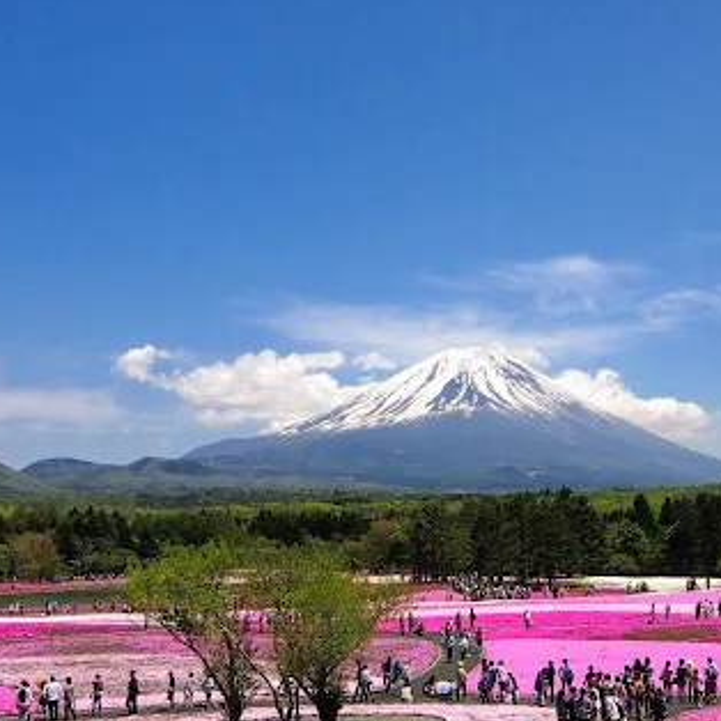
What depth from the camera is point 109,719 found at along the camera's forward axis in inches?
1562

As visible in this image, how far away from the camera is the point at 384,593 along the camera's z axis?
36773 mm

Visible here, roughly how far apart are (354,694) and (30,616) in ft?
145

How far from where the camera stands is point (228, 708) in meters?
34.2

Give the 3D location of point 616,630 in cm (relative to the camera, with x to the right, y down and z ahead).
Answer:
(1590, 1684, 5954)

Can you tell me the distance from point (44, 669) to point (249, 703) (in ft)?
58.2

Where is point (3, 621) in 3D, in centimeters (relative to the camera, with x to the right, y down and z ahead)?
(-2528, 1893, 7420)

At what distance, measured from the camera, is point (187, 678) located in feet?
164

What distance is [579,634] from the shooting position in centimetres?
5904

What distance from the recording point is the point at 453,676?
46705 mm

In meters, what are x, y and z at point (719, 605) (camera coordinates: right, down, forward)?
(26.44, 18.13, 69.87)

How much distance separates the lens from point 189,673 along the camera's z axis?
167 feet

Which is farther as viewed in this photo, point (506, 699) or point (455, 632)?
point (455, 632)

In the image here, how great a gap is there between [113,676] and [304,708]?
54.6ft

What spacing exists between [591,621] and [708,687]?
27.4 m

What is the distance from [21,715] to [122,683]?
10.0 m

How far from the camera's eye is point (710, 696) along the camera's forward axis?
123ft

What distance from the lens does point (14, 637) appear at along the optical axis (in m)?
67.0

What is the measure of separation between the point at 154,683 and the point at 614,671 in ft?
73.3
